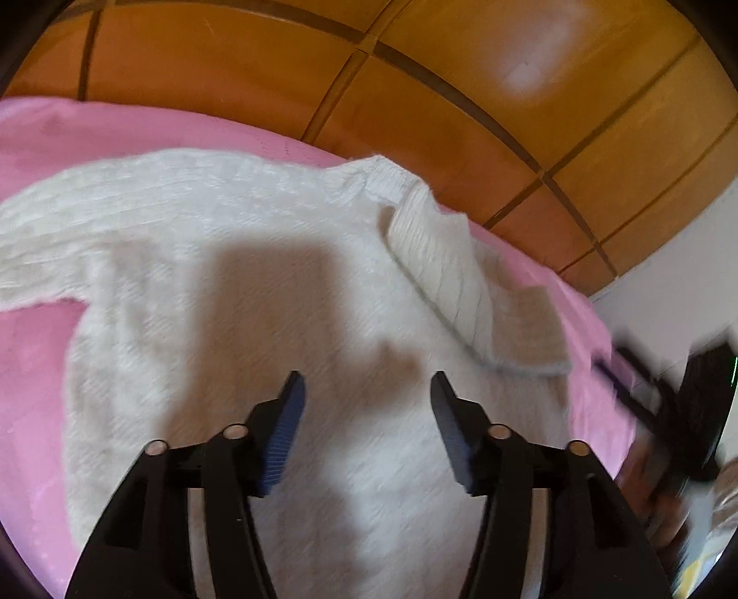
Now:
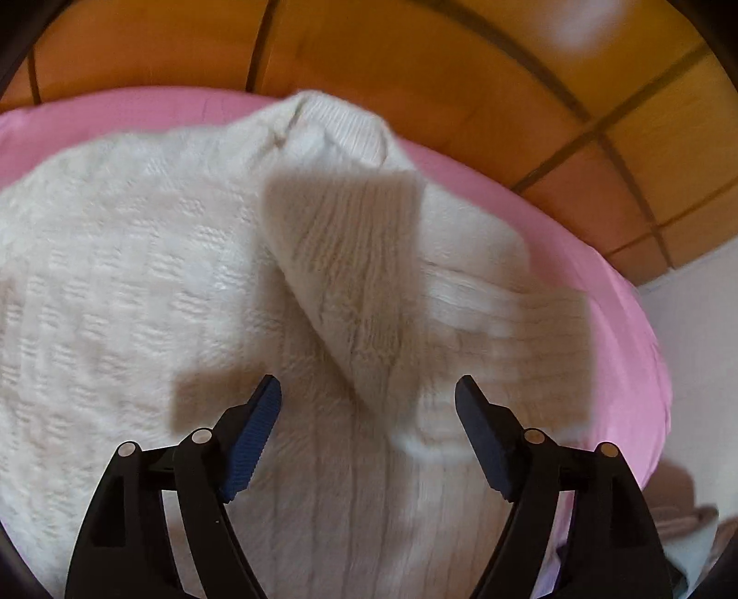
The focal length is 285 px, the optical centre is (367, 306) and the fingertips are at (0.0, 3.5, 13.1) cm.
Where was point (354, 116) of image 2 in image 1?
[408, 174]
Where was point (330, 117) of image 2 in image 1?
[393, 176]
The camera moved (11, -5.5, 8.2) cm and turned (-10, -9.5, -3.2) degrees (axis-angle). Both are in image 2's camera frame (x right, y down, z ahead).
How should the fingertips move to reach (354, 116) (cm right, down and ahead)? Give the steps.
Same point in image 1: (408, 174)
Lens distortion: significant, but it mostly cancels in the depth
Without the rotation = (408, 174) rotated by (10, 9.5, 3.2) degrees = (475, 104)
Shift in x = 475 - 354 = 121 px
Pixels from centre = 475 - 367 = 108 px
Depth = (focal length * move right - pixels from centre * move ahead) / shift = (285 * 11 - 108 * 8.2) / 121 = (3135 - 885.6) / 121 = 2249.4 / 121 = 18.6 cm
Right of the camera: about -1.0 cm
Down from the camera: about -14.8 cm
Offset = (right, down, depth) - fingertips = (-1.0, -14.8, 18.6) - (0.0, 3.5, 13.1) = (-1.0, -18.3, 5.5) cm
If I closed now, would that point be between the fingertips? no
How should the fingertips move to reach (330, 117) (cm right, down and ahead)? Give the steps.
Same point in image 1: (393, 176)
Lens distortion: too large to triangulate
Estimated depth: about 18.5 cm
Right of the camera: about -2.9 cm
Down from the camera: about -14.7 cm
Offset = (right, down, depth) - fingertips = (-2.9, -14.7, 18.5) - (0.0, 3.5, 13.1) = (-2.9, -18.2, 5.4) cm
If I closed now, would that point be between the fingertips? no
